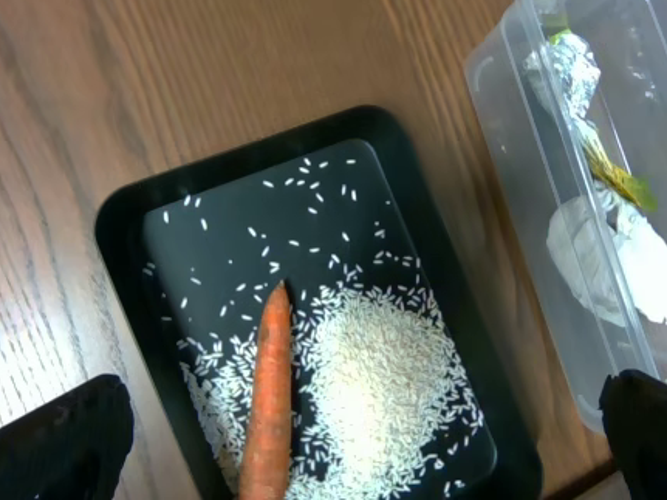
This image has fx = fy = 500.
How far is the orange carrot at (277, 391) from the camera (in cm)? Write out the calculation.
True size ≈ 2.3 cm
Endpoints: (253, 390), (292, 393)
Size in pixels = √((292 − 253)² + (393 − 390)²) = 39 px
Depth = focal length × true size ÷ size in pixels = 500 × 2.3 ÷ 39 = 29.5 cm
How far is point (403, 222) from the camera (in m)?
0.340
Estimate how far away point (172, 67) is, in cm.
31.4
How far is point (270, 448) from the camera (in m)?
0.285
